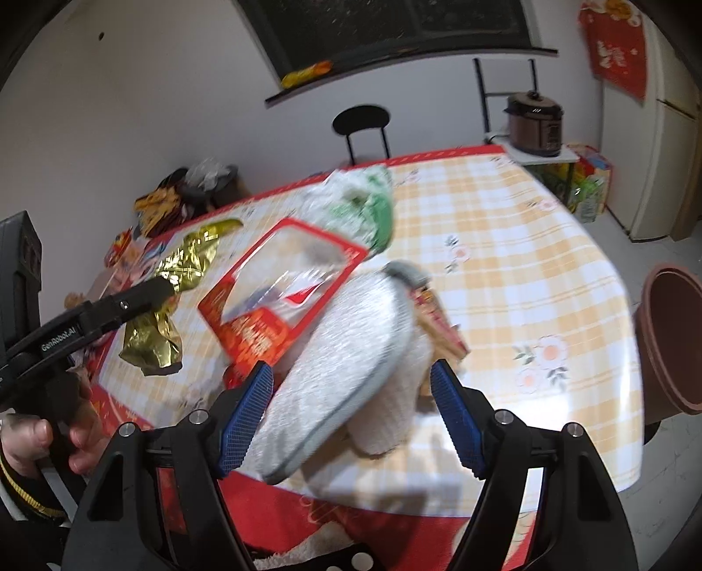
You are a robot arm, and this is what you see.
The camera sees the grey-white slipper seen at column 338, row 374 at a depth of 126 mm.
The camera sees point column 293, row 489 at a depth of 227 mm.
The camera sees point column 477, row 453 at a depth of 60 mm.
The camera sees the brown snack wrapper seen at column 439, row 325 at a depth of 225 mm.
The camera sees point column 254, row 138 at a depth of 1213 mm.
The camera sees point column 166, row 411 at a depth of 349 mm.
